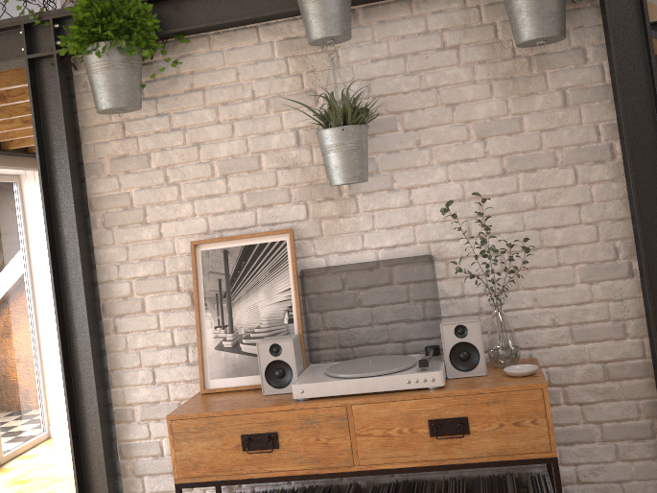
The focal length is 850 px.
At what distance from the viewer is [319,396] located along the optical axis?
288cm

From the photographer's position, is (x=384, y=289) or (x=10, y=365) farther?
(x=10, y=365)

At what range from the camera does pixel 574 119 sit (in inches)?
122

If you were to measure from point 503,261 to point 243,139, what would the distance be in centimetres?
109

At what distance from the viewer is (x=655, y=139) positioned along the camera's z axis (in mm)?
3016

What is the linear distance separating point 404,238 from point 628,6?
1154mm

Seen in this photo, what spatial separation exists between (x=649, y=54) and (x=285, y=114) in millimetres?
1333

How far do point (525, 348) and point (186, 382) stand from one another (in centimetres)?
131

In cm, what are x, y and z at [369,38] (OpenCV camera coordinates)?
(16, -79, 320)

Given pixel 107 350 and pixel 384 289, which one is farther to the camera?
pixel 107 350

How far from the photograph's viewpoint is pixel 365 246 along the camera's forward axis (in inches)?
128

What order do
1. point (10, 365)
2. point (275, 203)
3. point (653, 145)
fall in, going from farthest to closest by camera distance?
point (10, 365) > point (275, 203) > point (653, 145)

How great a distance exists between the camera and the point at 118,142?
338 centimetres

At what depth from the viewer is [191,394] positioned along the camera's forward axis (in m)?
3.39

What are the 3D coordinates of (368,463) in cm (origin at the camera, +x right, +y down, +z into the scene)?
(13, 70, 282)

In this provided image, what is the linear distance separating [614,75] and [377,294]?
1160mm

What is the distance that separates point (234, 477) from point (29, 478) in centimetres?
375

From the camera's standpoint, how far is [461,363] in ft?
9.71

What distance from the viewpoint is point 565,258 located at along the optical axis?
313 centimetres

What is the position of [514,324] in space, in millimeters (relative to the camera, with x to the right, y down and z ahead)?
(681, 284, 3173)

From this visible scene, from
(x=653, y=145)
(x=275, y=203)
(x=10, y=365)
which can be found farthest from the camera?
(x=10, y=365)

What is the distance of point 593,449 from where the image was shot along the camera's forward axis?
315 centimetres
